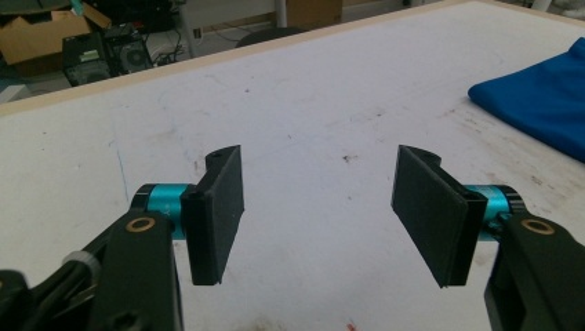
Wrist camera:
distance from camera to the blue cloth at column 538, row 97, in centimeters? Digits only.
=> 30.5
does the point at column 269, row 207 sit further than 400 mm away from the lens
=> no
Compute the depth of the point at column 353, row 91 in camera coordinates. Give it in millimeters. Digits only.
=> 337
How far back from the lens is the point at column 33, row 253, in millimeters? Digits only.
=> 198
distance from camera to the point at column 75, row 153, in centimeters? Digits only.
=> 27.3
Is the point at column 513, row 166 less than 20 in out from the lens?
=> yes
